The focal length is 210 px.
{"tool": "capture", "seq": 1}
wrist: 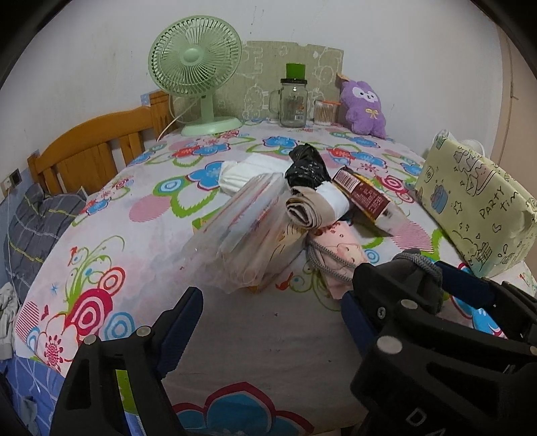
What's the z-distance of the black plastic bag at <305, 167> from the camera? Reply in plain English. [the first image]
Close to 20.9 centimetres.

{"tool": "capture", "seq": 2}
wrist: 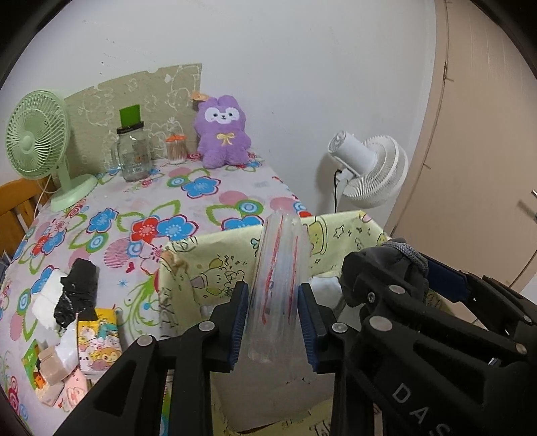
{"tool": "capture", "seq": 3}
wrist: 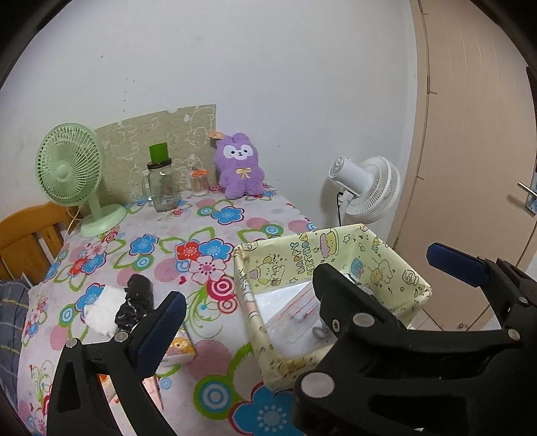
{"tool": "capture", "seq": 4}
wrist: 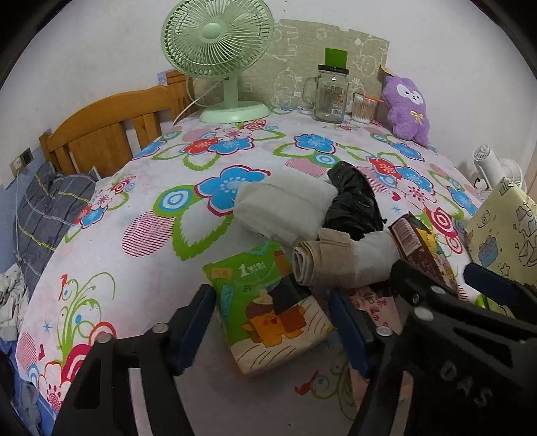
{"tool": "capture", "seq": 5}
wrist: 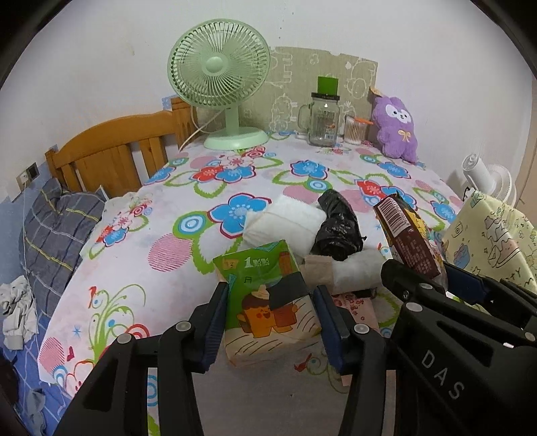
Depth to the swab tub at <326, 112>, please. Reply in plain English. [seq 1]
That's 52.8 centimetres.

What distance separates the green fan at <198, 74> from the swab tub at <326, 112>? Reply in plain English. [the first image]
Just about 38.0 centimetres.

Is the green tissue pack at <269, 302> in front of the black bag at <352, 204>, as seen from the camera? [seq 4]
yes

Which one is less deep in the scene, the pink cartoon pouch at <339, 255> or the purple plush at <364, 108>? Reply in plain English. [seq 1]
The pink cartoon pouch is nearer.

